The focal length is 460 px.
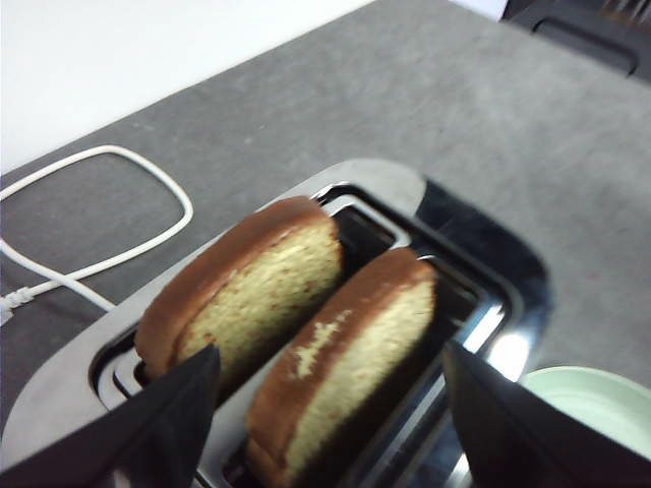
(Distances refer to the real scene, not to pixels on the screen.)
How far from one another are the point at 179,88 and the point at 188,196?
20.1 centimetres

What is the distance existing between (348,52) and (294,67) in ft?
0.34

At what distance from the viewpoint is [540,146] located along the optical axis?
0.63 m

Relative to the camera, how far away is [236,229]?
186mm

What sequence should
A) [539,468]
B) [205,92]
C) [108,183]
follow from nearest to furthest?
1. [539,468]
2. [108,183]
3. [205,92]

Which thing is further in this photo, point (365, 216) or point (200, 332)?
point (365, 216)

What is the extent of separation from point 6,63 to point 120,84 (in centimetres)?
12.7

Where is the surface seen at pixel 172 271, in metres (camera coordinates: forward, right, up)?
(0.217, -0.076, -0.013)

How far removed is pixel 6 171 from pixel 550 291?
53.8cm

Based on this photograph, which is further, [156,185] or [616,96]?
[616,96]

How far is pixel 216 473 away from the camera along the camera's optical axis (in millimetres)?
171

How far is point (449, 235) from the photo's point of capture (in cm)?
25.4

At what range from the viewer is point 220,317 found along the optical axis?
18.3cm

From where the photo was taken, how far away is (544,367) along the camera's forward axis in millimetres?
420

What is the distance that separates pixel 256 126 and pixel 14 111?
0.26m

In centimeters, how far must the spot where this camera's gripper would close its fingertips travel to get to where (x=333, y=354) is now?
3.8

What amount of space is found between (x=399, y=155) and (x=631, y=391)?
0.35 m

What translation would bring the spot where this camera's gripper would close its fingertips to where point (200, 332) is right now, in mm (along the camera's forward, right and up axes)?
(56, -52, -5)

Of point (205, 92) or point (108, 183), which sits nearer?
point (108, 183)

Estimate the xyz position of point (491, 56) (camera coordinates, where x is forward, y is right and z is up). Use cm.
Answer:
(78.1, 26.7, 31.7)

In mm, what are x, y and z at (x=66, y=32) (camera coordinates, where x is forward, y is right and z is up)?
(467, -269, 215)

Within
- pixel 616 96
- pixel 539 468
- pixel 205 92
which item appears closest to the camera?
pixel 539 468

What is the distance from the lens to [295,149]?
0.57 metres

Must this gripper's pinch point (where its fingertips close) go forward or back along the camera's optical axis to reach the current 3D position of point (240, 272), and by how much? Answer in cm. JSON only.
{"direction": "forward", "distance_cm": 5.6}

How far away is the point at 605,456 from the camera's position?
0.232ft

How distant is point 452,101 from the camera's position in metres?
0.68

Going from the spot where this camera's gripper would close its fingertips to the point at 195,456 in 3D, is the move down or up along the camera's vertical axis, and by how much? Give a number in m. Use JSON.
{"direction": "down", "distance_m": 0.019}
